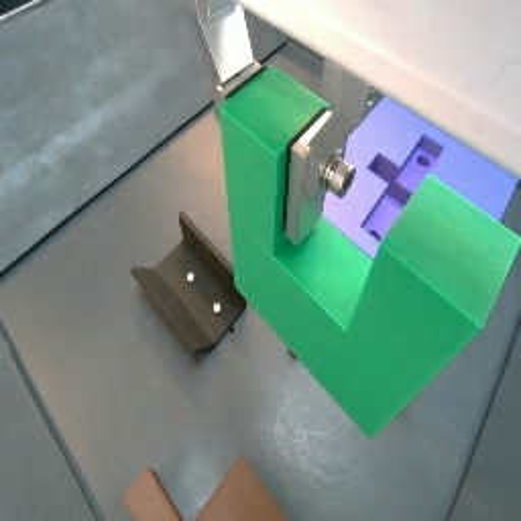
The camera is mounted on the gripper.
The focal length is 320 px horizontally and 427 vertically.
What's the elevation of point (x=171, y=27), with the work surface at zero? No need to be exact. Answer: It's 8 centimeters up.
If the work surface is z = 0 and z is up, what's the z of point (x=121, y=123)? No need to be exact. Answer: It's 4 centimeters up.
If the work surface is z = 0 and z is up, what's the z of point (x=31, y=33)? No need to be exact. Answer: It's 14 centimeters up.
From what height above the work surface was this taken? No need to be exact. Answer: It's 37 centimeters up.
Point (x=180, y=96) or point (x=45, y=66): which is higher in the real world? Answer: It's point (x=45, y=66).
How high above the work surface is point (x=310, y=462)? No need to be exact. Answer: Its height is 0 centimeters.
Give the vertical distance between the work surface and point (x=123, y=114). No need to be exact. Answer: It's 5 centimeters up.
